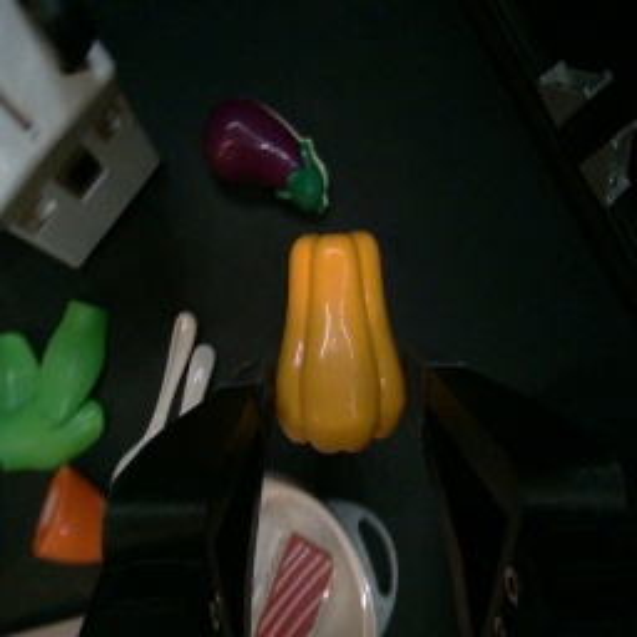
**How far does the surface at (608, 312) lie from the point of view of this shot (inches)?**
10.8 in

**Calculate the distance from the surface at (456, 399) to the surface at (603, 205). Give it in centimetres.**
24.6 cm

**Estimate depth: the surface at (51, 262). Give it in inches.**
9.6 in

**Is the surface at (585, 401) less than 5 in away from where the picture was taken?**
no

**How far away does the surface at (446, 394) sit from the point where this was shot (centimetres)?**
10.3 cm

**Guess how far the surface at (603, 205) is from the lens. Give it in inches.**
10.6 in

